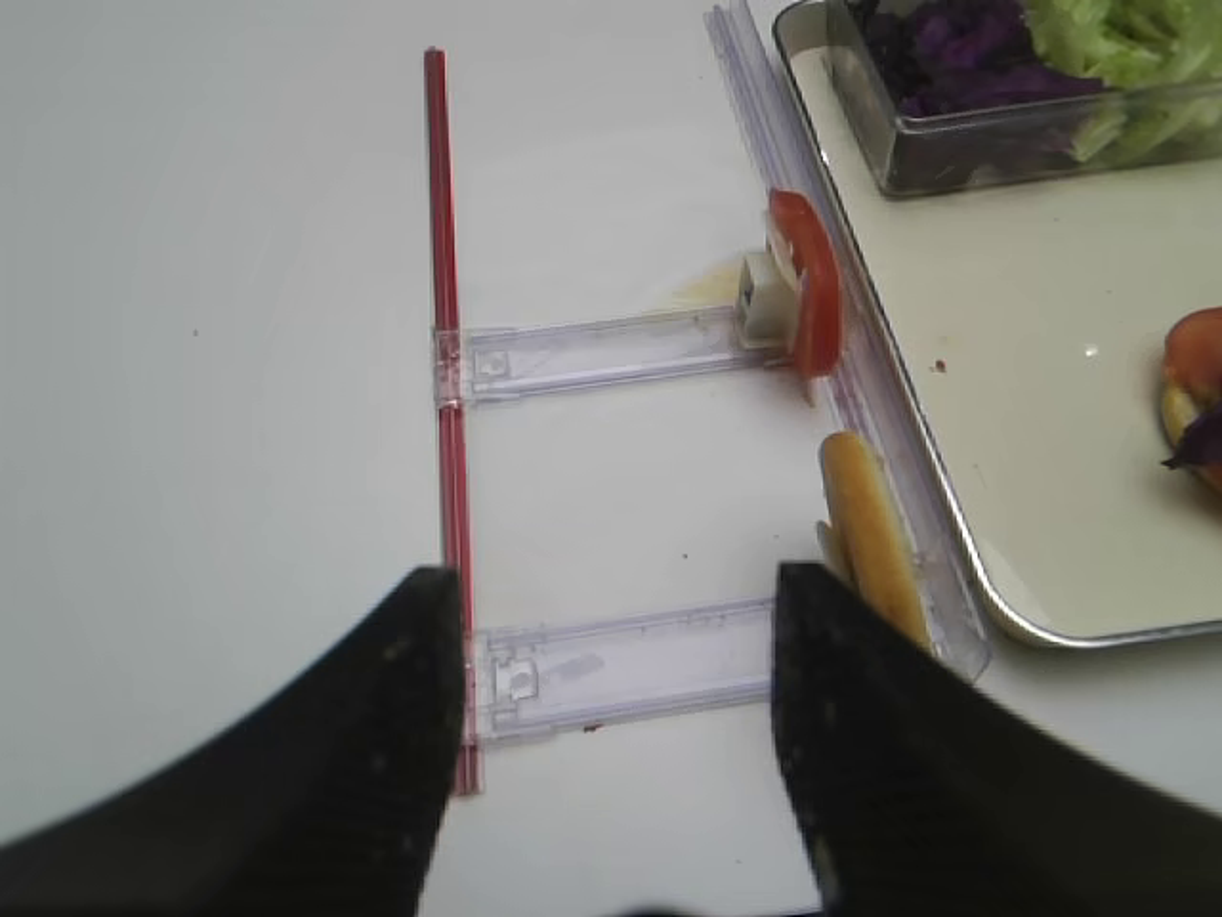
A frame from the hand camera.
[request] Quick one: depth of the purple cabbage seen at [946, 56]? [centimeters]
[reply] 45.7
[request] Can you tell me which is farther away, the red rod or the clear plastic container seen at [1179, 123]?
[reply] clear plastic container
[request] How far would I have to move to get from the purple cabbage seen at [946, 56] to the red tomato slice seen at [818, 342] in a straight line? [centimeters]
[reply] 19.0
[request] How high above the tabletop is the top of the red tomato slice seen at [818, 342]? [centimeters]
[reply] 5.9
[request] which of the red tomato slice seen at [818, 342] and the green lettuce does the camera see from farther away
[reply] green lettuce
